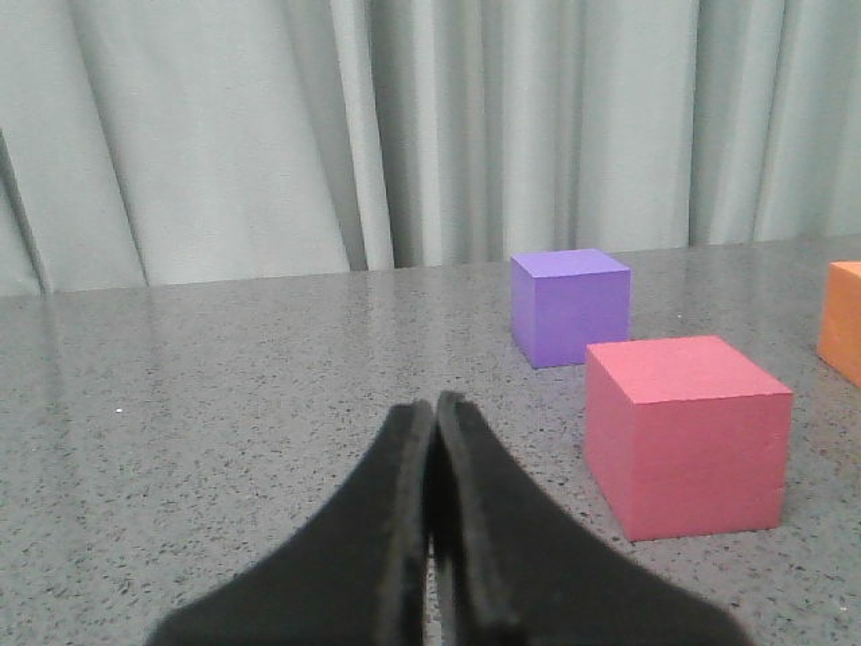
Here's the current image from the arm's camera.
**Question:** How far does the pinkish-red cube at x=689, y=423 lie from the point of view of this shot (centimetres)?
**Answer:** Estimated at 24.2cm.

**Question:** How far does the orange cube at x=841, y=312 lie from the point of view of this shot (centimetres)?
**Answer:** Estimated at 38.1cm.

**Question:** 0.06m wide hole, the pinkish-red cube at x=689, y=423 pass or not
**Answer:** no

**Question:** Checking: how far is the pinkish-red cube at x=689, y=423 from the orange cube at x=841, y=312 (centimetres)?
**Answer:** Around 20.1cm.

